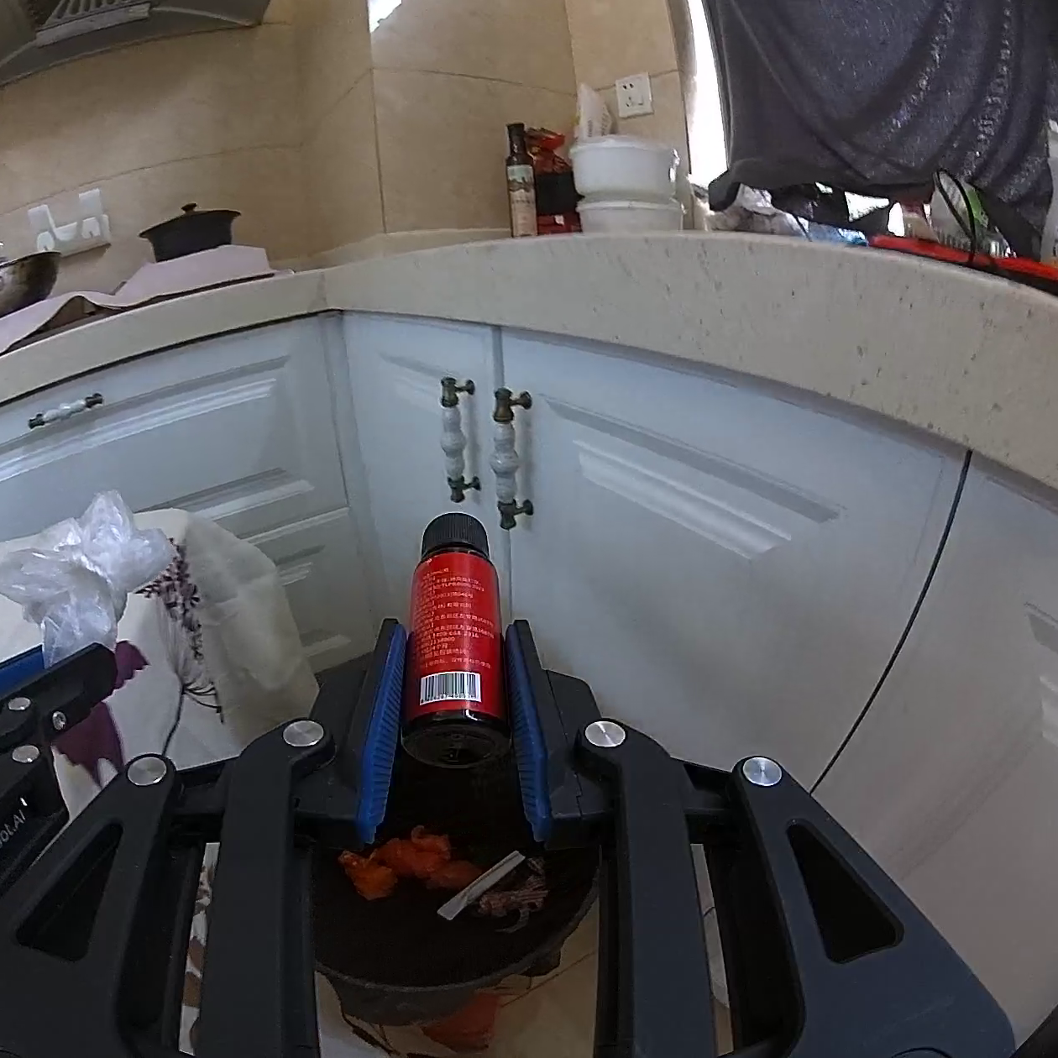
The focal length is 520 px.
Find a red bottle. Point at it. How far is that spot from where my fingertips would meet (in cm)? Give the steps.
Where the fingertips would meet: pixel (462, 650), depth ≈ 12.9 cm
Red bottle: pixel (453, 684), depth ≈ 10.2 cm
Ahead = object depth − fingertip depth = 10.2 − 12.9 = -2.7 cm
Right of the fingertips ≈ -0.2 cm
Down from the fingertips ≈ 0.0 cm
Straight-line distance = √(ahead² + right² + down²) = √((-2.7)² + (-0.2)² + 0.0²) = 2.7 cm
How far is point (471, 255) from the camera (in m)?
0.343
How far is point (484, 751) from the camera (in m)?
0.103
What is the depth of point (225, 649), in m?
0.436
